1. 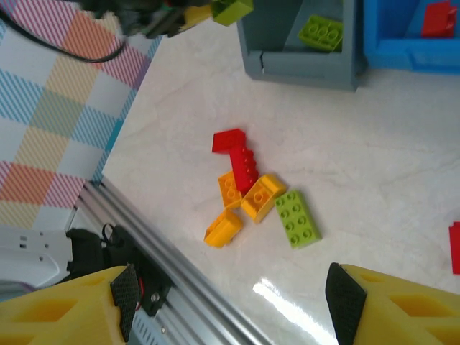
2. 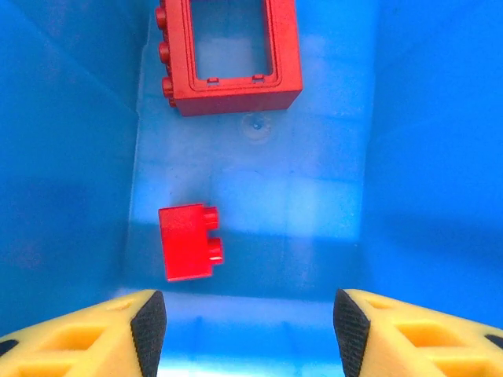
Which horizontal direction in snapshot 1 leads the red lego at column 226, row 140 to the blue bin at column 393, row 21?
right
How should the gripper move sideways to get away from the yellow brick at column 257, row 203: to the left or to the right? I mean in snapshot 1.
left
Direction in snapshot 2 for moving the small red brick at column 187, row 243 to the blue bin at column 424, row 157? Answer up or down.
up
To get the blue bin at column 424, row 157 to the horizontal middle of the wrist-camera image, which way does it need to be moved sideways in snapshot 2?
left
